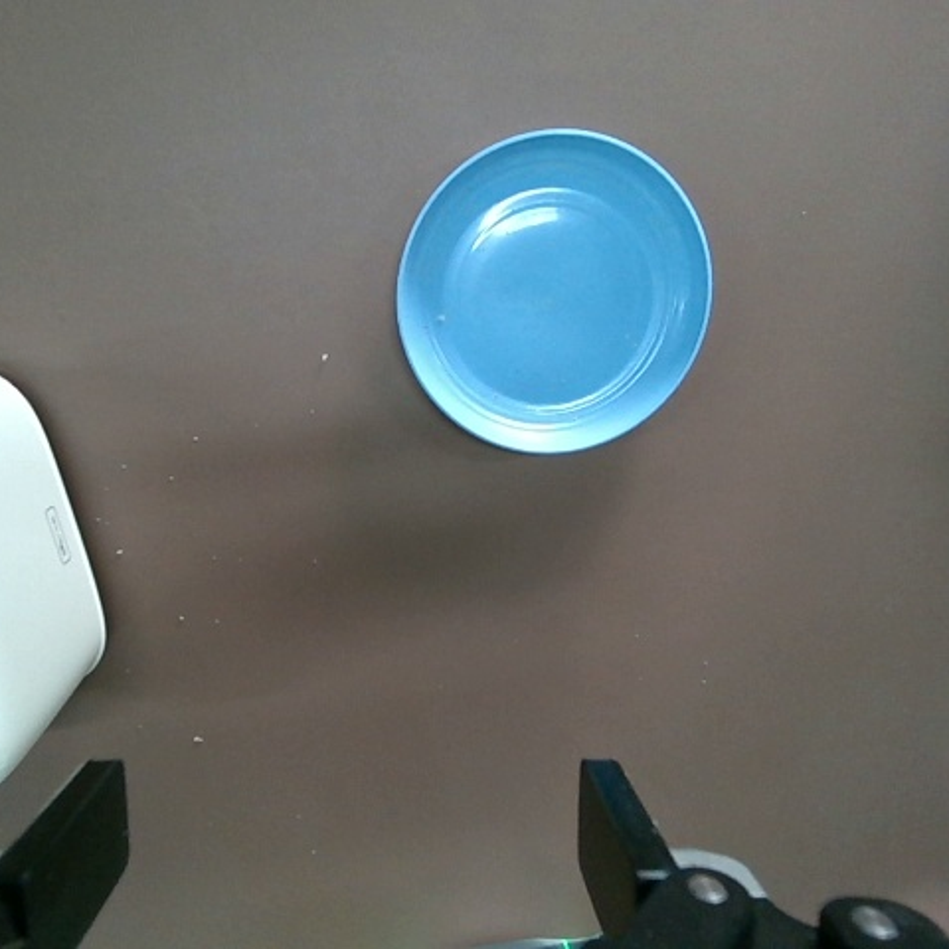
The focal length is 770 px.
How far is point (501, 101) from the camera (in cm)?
46.8
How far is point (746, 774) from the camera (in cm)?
60.9
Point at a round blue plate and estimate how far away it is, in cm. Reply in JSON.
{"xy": [558, 275], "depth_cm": 49.2}
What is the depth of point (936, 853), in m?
0.64
